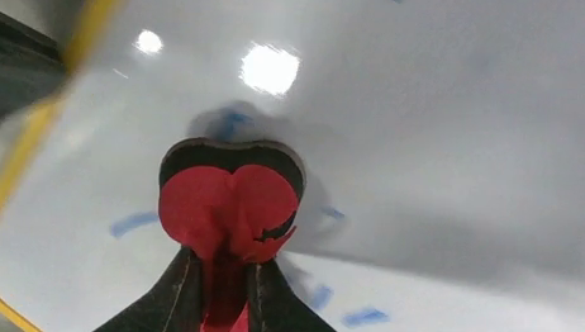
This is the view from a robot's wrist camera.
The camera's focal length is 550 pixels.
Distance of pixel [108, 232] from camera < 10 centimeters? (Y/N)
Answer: N
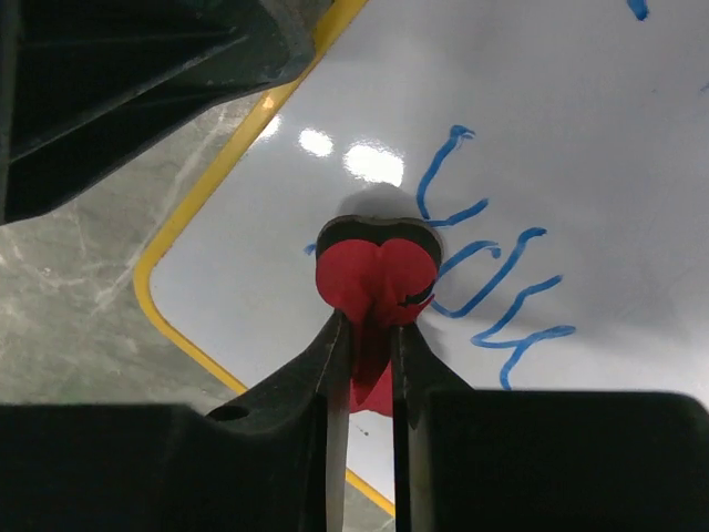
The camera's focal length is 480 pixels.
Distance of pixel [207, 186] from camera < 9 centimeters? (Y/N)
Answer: N
